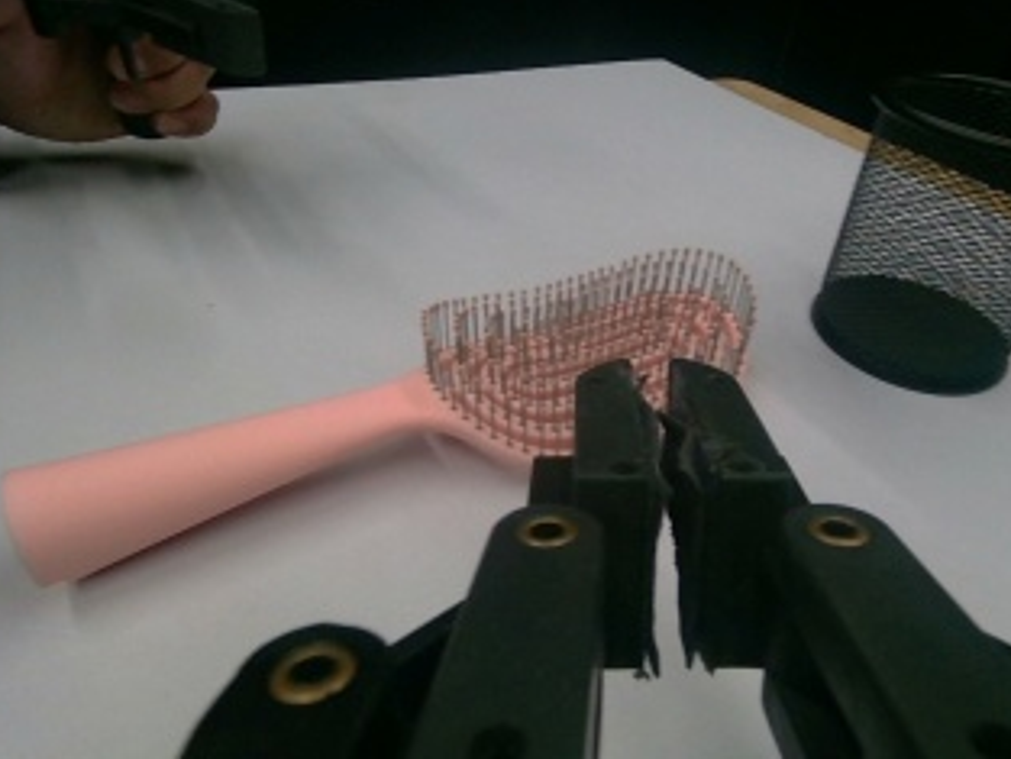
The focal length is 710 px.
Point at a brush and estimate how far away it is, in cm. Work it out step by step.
Pixel: (395, 415)
Opposite edges: (5, 504), (754, 316)
Size in the image = sqrt((754 - 5)**2 + (504 - 316)**2) = 772 px
Physical size ~ 22.5 cm
Depth = focal length * physical size / size in the image = 710 * 22.5 / 772 = 20.7 cm
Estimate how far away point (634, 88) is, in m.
0.555
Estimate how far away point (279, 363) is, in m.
0.249
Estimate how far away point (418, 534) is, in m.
0.197
